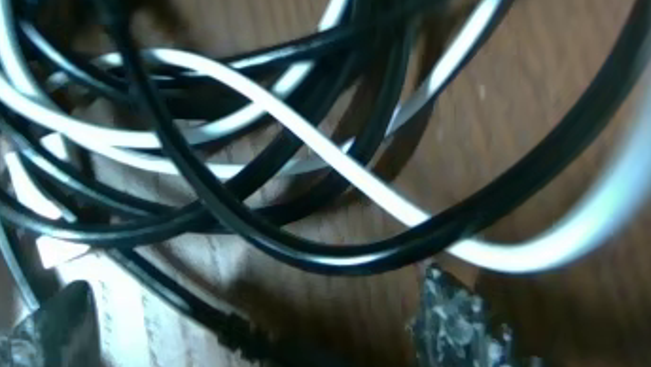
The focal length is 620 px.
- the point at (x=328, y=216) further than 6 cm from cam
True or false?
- True.
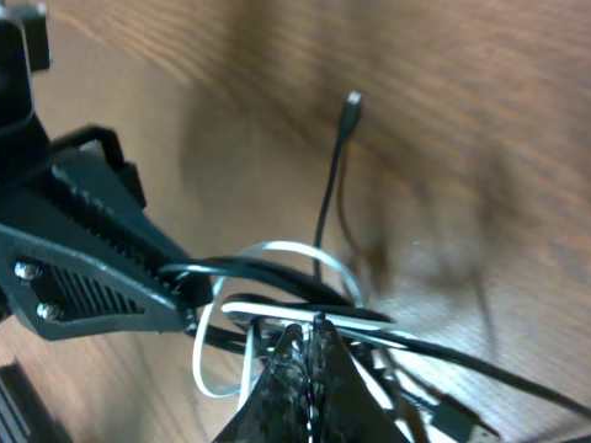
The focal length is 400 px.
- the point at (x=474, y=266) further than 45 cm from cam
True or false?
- False.
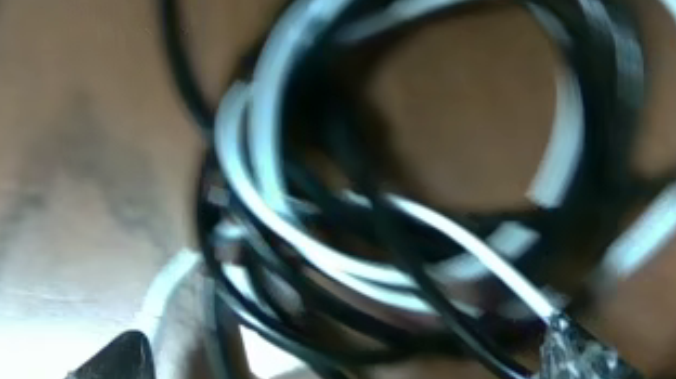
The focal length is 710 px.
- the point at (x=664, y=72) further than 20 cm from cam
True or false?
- False.
